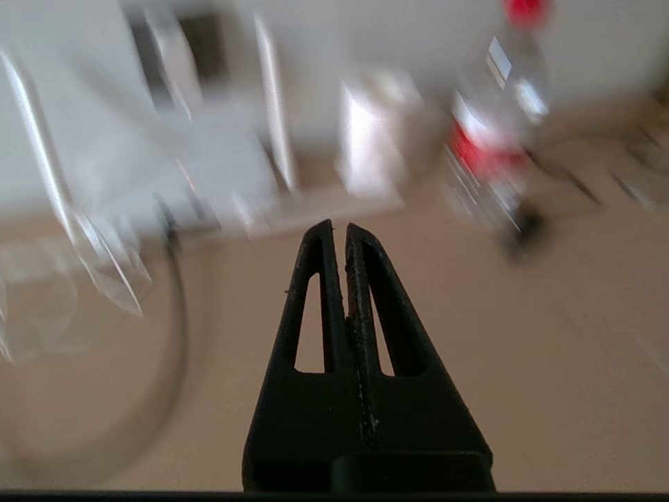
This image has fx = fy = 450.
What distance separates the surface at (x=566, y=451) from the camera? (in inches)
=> 13.7 in
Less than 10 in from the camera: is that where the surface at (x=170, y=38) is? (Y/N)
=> N
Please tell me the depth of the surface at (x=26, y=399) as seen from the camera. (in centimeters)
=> 35.1 cm
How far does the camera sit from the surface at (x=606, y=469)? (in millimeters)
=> 340 mm
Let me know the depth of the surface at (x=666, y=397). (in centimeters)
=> 38.3 cm
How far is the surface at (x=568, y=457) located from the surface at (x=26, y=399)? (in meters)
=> 0.429 m
